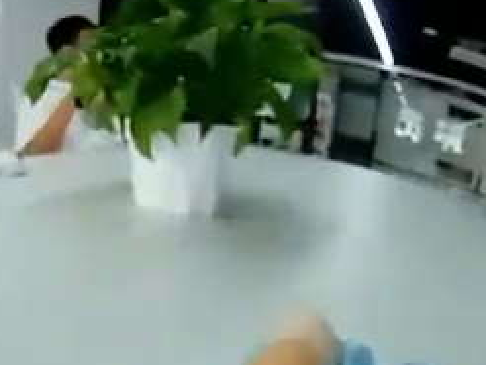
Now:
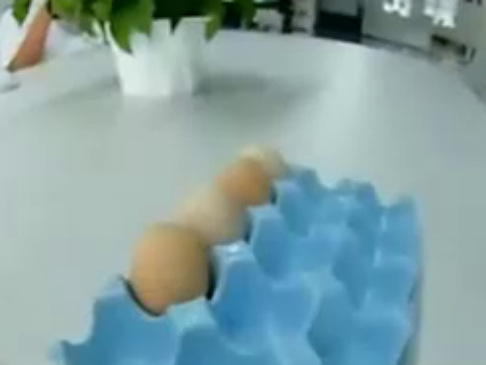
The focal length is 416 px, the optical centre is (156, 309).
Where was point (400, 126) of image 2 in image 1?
[437, 272]
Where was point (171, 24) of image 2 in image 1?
[201, 130]
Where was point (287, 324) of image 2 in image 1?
out of view
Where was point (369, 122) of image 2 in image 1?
[405, 267]
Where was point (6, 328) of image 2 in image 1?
out of view
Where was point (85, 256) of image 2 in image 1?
out of view
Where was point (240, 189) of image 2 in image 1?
out of view
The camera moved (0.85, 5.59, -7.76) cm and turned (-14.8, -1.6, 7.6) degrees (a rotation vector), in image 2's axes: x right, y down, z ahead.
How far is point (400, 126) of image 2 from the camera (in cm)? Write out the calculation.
Match in image 1: (437, 272)
Lens distortion: too large to triangulate
Depth by eye: about 49.3 cm
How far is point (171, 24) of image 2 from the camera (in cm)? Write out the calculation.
Match in image 1: (201, 130)
Lens distortion: too large to triangulate
Depth by eye: about 46.6 cm
